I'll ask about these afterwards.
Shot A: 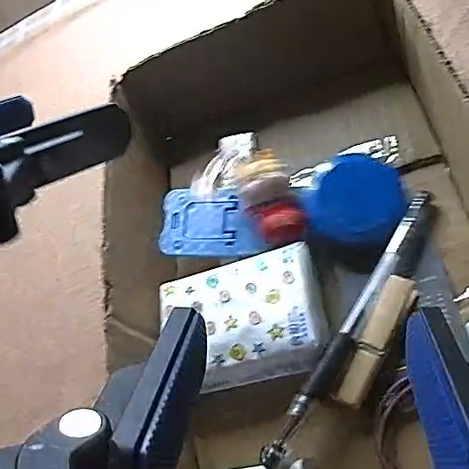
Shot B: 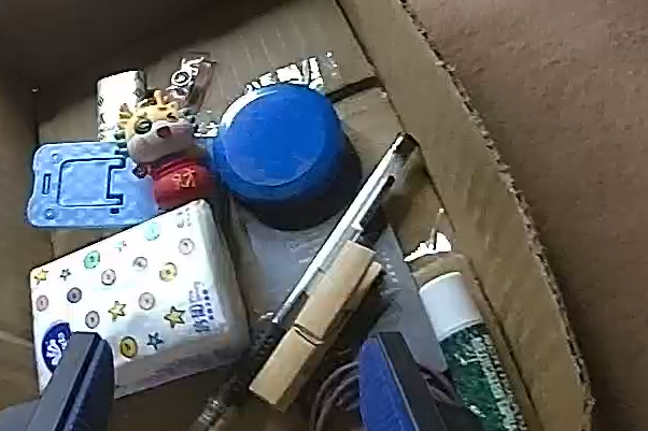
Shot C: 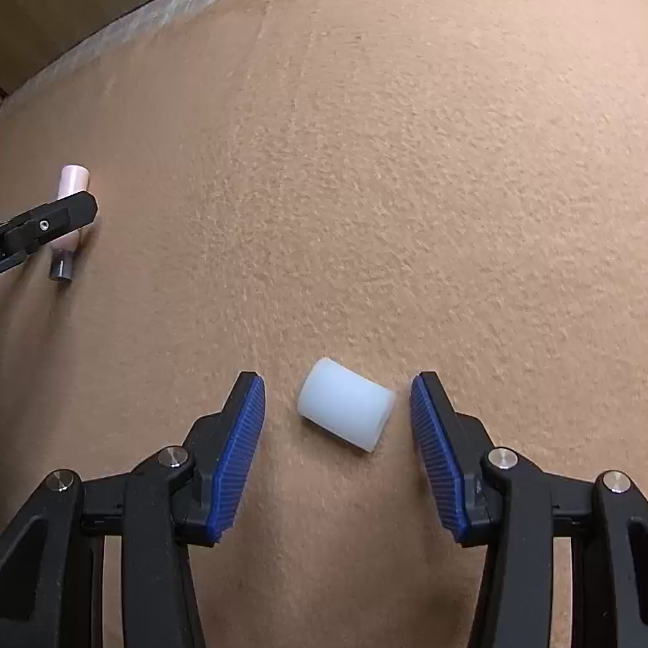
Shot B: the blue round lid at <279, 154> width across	2.0 inches
